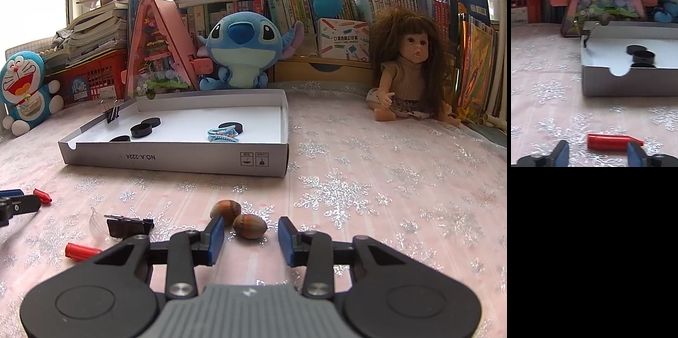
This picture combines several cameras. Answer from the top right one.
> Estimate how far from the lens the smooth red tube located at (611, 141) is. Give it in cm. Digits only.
17.4
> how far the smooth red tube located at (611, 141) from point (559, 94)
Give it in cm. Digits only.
9.9
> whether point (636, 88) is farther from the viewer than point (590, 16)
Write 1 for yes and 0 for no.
0
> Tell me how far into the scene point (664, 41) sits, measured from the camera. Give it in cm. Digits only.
43.0
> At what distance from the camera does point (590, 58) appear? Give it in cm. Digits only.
32.9
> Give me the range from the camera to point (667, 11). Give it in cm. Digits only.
45.6
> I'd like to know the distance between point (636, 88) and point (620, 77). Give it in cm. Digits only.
2.2
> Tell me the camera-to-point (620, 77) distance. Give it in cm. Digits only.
23.3
